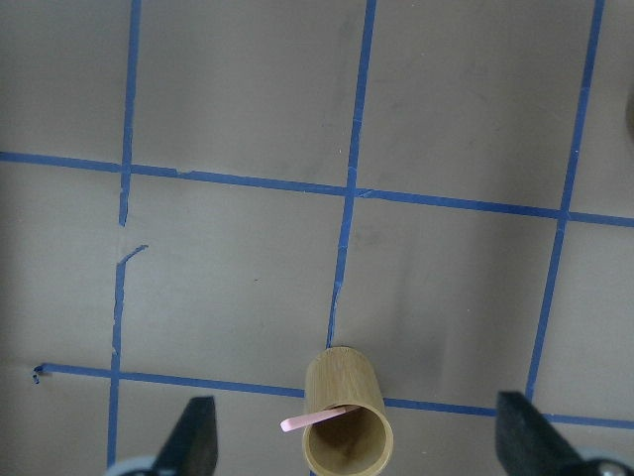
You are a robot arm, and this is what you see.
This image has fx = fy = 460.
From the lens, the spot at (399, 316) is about 525 millimeters away.
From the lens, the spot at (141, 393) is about 539 millimeters away.
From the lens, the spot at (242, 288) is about 520 millimeters away.
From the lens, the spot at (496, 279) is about 518 millimeters away.
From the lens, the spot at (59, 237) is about 512 millimeters away.
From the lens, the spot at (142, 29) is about 478 millimeters away.
